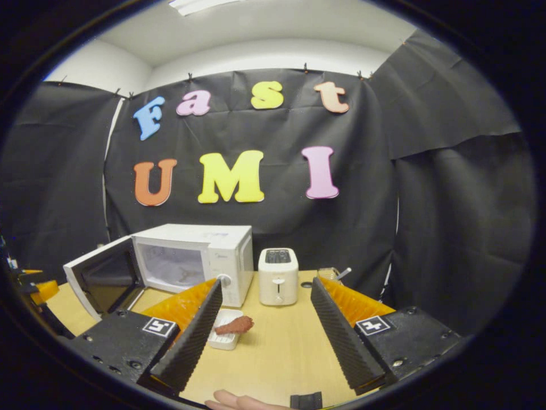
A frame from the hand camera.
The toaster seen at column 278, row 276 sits 50.3 cm from the camera.
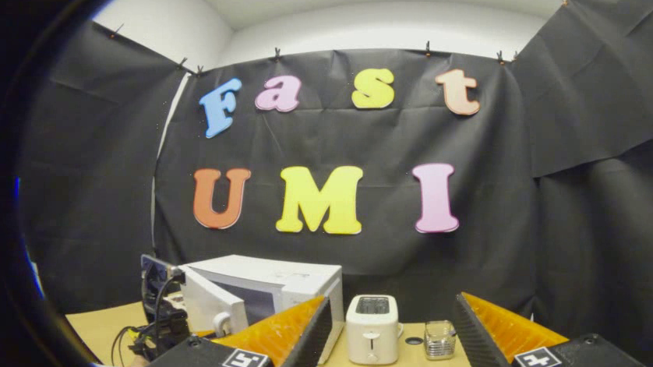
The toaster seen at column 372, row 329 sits 46.9 cm from the camera.
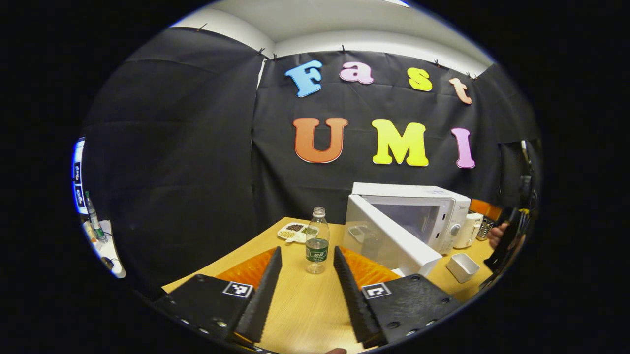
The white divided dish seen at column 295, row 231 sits 61.7 cm from the camera.
